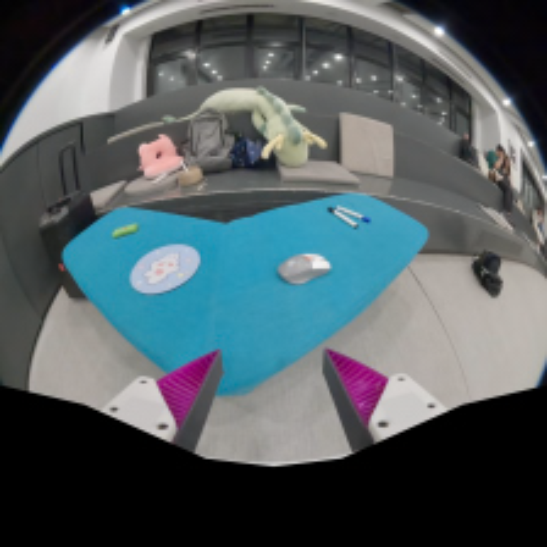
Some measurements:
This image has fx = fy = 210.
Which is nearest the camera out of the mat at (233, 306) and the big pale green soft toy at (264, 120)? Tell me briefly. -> the mat
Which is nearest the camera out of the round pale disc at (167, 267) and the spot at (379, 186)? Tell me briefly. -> the round pale disc at (167, 267)
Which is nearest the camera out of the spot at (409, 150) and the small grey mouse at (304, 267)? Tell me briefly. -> the small grey mouse at (304, 267)
